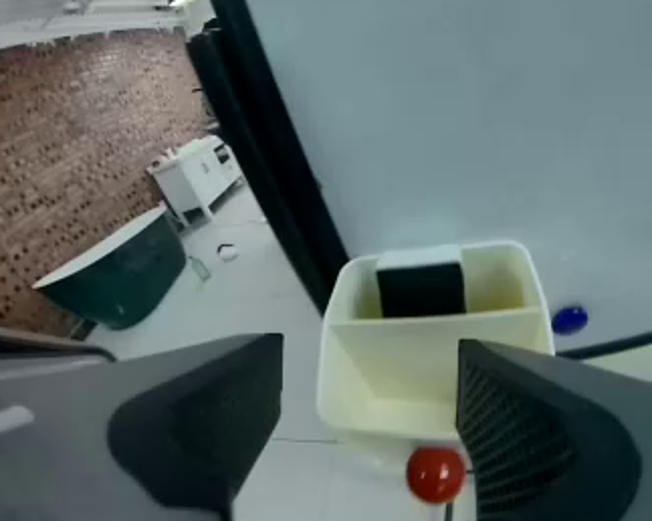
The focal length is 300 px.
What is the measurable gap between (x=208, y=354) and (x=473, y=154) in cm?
15.1

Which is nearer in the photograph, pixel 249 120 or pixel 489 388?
pixel 489 388

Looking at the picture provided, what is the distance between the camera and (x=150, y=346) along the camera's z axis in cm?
185.9

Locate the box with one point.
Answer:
(437, 344)

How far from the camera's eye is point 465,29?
104 millimetres

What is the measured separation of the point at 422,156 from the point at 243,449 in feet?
0.500

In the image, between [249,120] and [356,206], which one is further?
[356,206]

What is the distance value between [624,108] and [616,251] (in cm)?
9.9

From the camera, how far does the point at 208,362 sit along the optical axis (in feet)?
0.247

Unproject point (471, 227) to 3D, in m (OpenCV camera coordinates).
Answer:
(0.090, -0.018, 0.175)

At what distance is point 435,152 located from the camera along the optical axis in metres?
0.151

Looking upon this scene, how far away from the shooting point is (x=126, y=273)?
6.608 feet

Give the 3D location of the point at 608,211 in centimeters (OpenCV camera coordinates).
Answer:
(16.9, -2.1, 13.8)

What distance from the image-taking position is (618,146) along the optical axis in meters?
0.112

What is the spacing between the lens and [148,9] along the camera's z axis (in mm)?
2424

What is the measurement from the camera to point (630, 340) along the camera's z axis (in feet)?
0.642

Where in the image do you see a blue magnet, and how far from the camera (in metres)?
(568, 324), 0.196 metres

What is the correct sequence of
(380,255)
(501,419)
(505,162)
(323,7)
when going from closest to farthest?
(501,419) < (323,7) < (505,162) < (380,255)

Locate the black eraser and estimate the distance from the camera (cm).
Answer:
(418, 285), 19.1 cm

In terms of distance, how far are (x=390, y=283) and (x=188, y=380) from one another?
15.0cm
